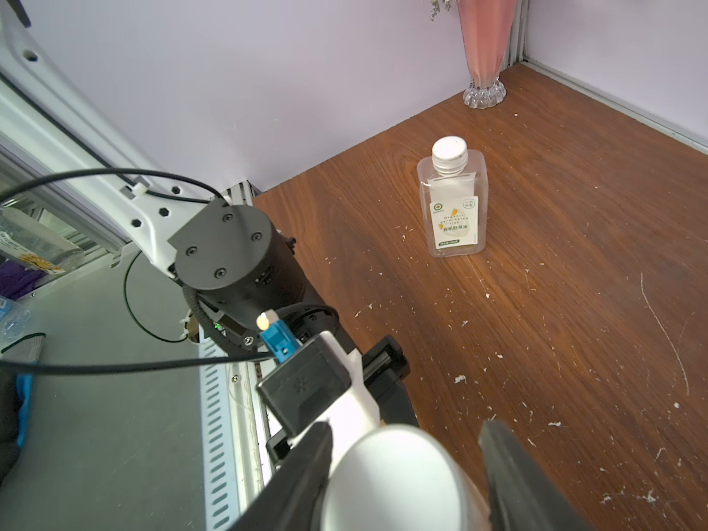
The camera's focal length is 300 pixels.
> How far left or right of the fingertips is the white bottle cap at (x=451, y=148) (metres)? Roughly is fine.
right: 0.06 m
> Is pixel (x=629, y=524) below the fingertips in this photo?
yes
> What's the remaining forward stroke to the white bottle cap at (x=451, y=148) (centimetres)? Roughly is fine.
29 cm
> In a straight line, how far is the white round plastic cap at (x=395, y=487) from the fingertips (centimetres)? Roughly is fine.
2 cm
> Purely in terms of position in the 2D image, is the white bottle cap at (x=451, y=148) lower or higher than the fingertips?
higher
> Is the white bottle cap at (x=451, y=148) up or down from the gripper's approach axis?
up
